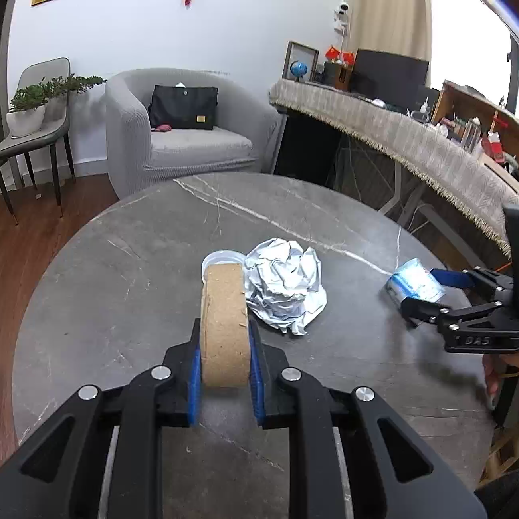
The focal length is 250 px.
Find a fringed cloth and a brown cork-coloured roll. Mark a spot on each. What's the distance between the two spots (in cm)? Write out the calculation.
Fringed cloth: pixel (407, 136), depth ≈ 60.9 cm
Brown cork-coloured roll: pixel (225, 319), depth ≈ 9.6 cm
Offset in the image plane ≈ 81.5 cm
Depth offset = 60.9 - 9.6 = 51.3 cm
Total distance = √(offset in the image plane² + depth offset²) = √(81.5² + 51.3²) = 96.3 cm
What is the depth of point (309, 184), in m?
0.348
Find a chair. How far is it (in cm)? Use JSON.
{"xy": [31, 140], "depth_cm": 72.5}
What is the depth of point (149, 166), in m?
0.816
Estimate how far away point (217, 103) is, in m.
1.069
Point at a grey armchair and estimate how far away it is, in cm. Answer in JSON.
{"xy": [187, 144], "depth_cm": 86.1}
